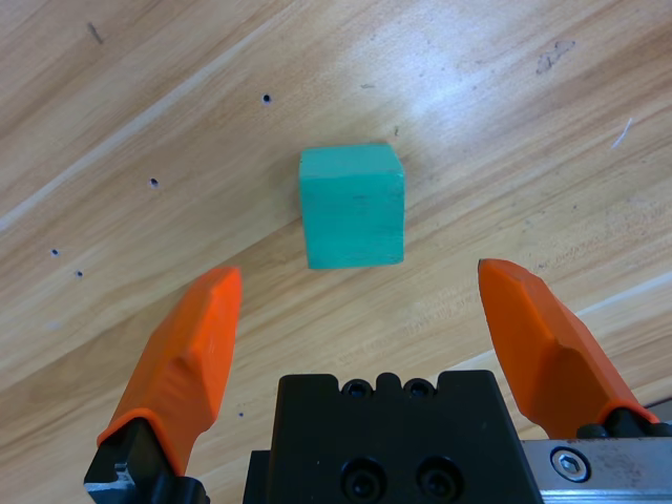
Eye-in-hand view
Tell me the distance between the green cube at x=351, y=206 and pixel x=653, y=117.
Approx. 0.148 m.
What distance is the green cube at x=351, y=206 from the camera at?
Approx. 0.160 m.
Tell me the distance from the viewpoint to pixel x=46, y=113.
Approx. 0.177 m.
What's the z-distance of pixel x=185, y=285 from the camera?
Approx. 0.225 m.
